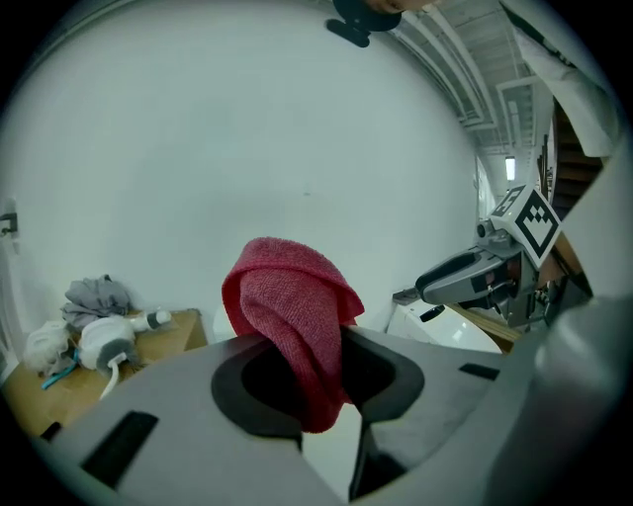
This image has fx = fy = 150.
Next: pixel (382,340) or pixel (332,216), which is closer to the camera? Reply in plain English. Pixel (382,340) is closest.
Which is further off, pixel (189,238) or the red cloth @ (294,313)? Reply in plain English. Farther: pixel (189,238)
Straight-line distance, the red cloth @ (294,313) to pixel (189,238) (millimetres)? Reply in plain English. It's about 498 mm.
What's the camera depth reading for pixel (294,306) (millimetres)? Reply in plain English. That's 79 mm.
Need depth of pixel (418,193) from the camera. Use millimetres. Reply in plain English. The camera is 775 mm from pixel (418,193).
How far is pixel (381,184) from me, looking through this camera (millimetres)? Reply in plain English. 642 mm, roughly.
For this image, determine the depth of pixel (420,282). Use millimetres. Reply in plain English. Roughly 193 mm from the viewpoint.
